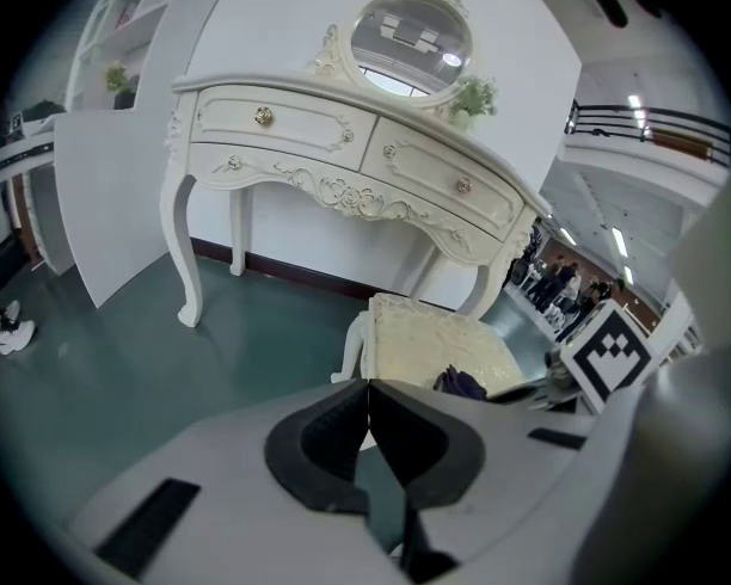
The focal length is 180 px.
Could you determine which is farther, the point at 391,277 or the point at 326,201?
the point at 391,277

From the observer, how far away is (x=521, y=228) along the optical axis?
1.233ft

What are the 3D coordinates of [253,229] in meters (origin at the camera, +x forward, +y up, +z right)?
(0.779, 0.310, -0.554)

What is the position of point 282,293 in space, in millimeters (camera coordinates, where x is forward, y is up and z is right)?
(864, -4, -421)

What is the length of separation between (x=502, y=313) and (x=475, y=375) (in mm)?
2228

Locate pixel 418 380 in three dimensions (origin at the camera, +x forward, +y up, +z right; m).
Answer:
(0.212, -0.113, 0.068)

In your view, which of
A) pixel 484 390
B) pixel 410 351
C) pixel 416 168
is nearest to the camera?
pixel 484 390

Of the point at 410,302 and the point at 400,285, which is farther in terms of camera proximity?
the point at 400,285

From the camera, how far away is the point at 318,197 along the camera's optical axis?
1.100 feet

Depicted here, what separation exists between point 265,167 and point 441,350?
464 mm

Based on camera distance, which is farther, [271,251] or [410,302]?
[271,251]

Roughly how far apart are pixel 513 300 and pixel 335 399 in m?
3.527

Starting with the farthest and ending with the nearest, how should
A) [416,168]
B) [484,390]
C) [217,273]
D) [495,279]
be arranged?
[217,273] > [495,279] > [416,168] > [484,390]

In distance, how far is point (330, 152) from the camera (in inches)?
11.42

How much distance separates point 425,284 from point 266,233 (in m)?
0.829

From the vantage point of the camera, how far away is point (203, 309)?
0.608m

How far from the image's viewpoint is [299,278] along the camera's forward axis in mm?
935

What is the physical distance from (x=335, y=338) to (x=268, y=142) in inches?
28.36

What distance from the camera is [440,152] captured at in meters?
0.287

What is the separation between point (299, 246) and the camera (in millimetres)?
847

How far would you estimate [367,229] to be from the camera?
0.817 metres

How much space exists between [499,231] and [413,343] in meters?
0.357

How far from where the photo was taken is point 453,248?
39.2 cm
